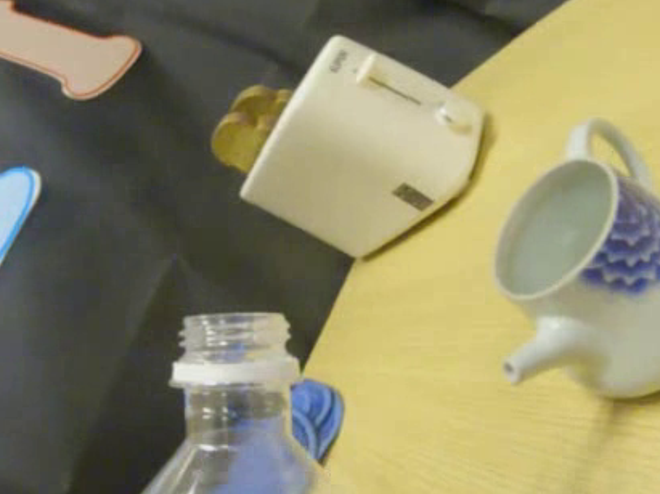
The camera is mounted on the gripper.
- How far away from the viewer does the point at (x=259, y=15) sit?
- ~27.5 inches
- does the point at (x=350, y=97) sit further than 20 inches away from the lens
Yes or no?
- No
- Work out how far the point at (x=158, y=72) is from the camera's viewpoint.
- ~24.3 inches
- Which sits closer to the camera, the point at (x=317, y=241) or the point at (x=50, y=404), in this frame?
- The point at (x=50, y=404)
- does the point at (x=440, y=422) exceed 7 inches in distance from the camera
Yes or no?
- Yes
